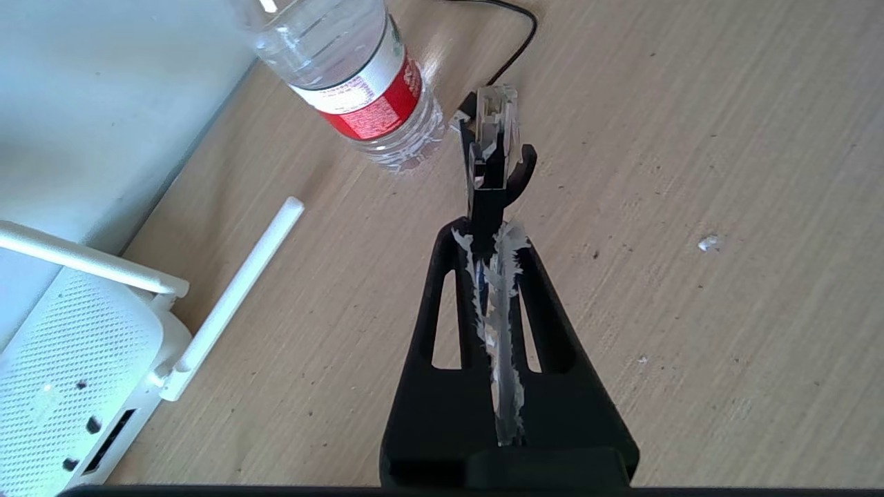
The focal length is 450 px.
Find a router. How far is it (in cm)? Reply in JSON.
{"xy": [61, 386], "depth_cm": 33.2}
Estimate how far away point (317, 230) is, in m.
0.336
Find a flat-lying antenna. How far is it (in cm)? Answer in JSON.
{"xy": [232, 296], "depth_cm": 32.2}
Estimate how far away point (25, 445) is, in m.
0.329
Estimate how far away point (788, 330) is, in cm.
24.4
